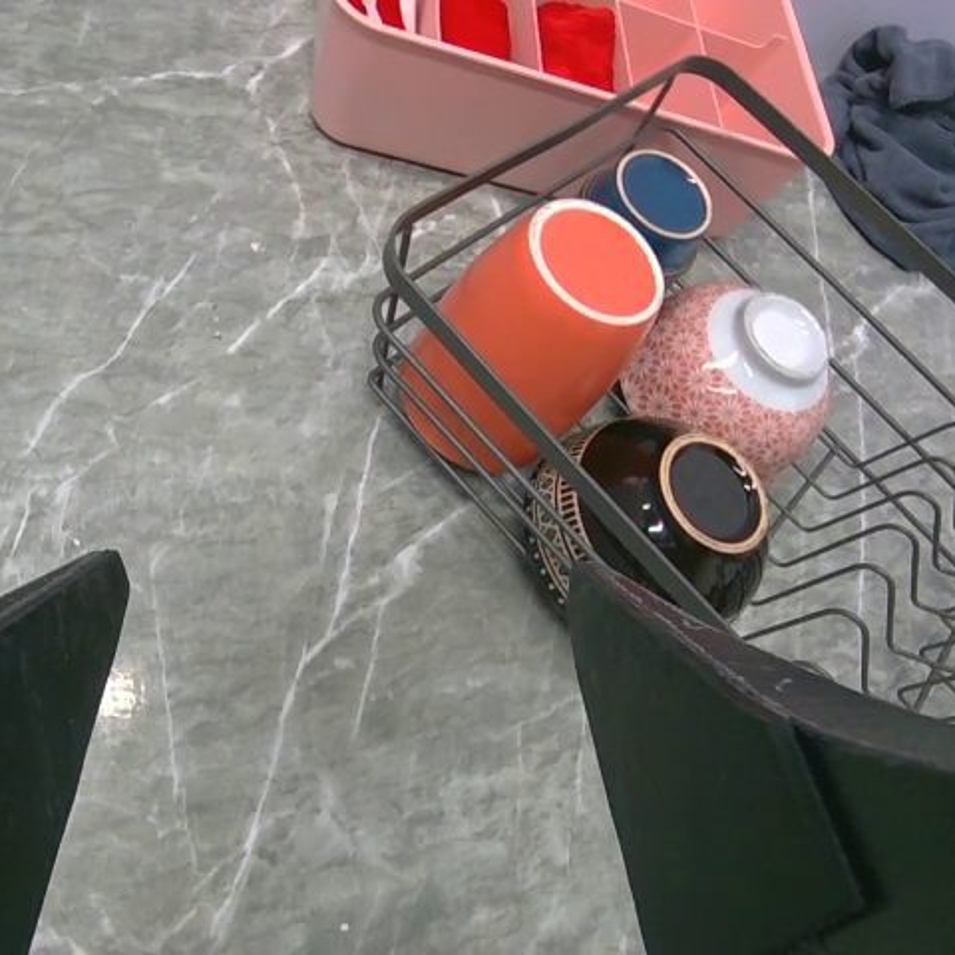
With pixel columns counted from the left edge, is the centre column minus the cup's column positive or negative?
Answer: negative
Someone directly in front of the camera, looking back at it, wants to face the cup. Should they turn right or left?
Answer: left
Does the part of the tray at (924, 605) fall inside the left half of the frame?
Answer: no
